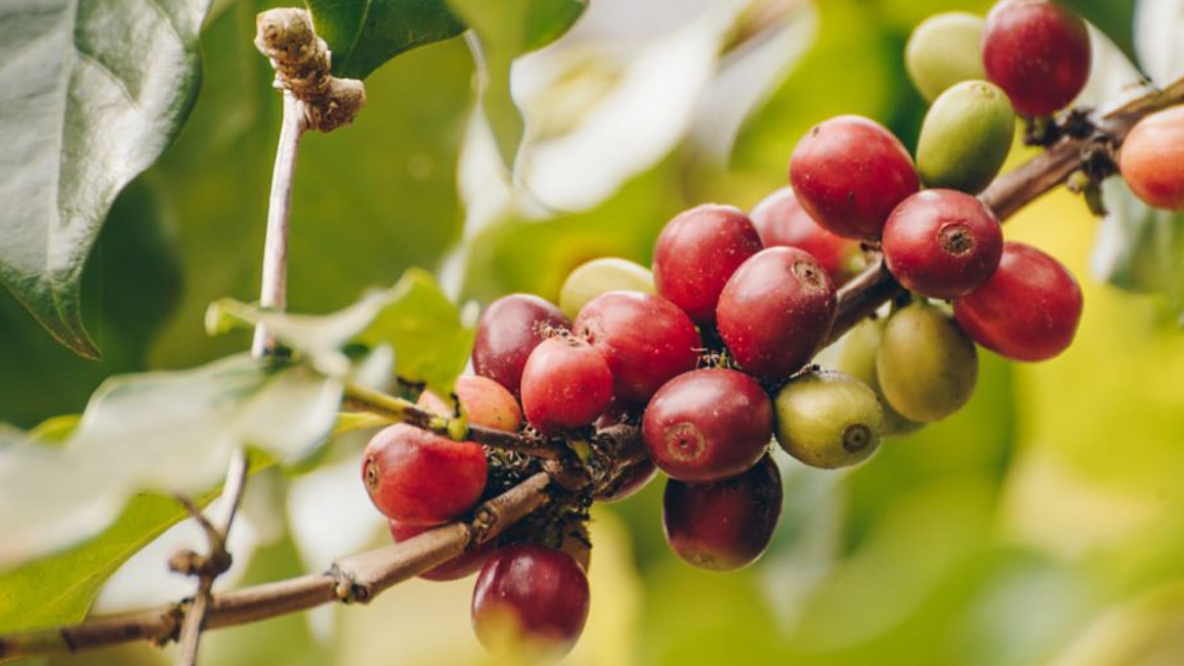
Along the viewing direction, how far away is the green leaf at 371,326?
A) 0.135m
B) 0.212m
B) 0.212m
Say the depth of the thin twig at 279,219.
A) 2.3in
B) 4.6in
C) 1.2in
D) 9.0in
D) 9.0in
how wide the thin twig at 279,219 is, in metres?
0.002m
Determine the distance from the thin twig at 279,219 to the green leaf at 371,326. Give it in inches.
0.9in
